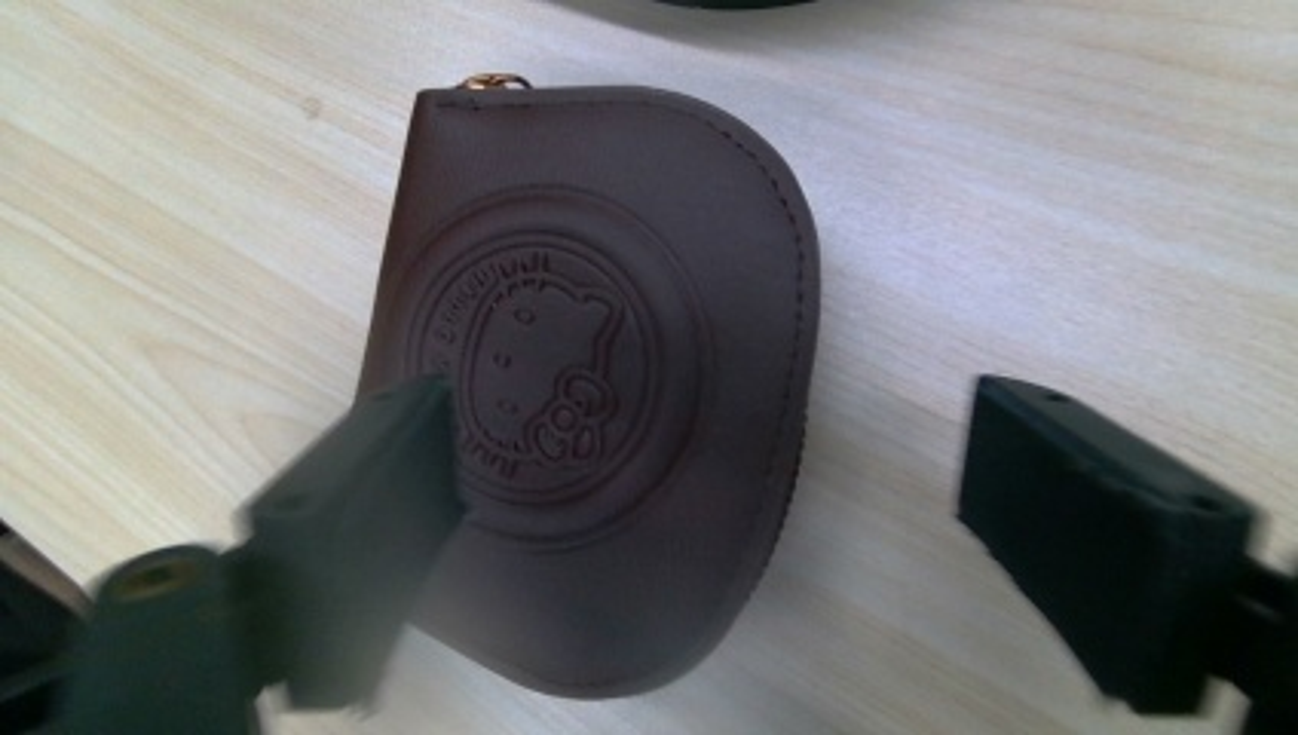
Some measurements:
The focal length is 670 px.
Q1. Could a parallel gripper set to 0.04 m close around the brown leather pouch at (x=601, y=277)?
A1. No.

